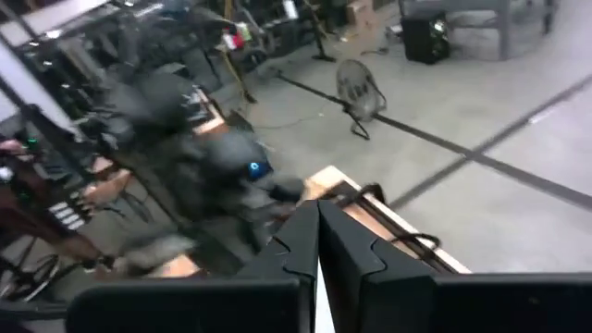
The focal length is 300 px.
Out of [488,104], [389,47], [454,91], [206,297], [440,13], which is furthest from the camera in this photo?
[389,47]

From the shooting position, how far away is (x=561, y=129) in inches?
73.40

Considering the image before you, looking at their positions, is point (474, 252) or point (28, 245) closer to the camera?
point (474, 252)

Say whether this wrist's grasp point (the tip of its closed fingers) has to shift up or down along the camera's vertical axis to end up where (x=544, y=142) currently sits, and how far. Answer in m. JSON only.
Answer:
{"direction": "up", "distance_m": 0.155}

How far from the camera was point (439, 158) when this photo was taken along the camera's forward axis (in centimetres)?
202.6

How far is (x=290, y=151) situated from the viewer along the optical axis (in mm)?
2797

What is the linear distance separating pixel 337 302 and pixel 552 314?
5.5 centimetres

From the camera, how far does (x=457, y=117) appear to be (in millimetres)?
2321

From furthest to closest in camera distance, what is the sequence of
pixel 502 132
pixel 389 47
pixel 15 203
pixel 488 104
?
pixel 389 47 → pixel 488 104 → pixel 502 132 → pixel 15 203

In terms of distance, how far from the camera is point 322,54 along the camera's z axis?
4598 millimetres

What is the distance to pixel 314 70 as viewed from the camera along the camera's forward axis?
434.7cm

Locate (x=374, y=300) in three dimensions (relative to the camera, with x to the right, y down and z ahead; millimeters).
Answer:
(15, 26, 57)

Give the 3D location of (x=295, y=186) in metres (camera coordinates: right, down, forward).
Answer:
(0.001, 0.022, 0.312)

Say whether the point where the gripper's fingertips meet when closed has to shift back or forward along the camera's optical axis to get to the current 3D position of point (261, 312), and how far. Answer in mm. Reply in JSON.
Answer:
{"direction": "back", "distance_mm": 75}

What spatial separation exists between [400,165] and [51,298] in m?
2.701

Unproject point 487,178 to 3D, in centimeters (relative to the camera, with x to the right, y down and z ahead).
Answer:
(112.6, 8.0, 175.5)

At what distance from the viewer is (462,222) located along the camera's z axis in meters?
1.582

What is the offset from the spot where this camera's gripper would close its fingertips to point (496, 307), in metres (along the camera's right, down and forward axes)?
(0.013, -0.002, -0.074)

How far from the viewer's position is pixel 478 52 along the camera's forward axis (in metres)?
2.972

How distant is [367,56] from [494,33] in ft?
4.975

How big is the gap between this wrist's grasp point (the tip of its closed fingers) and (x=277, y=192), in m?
0.192

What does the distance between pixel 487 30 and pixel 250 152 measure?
11.741 ft

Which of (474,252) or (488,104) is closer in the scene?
(474,252)

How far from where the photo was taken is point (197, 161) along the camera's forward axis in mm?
283

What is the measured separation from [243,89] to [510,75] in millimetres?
3416

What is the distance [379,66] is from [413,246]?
3.462 metres

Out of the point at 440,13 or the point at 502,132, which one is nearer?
the point at 502,132
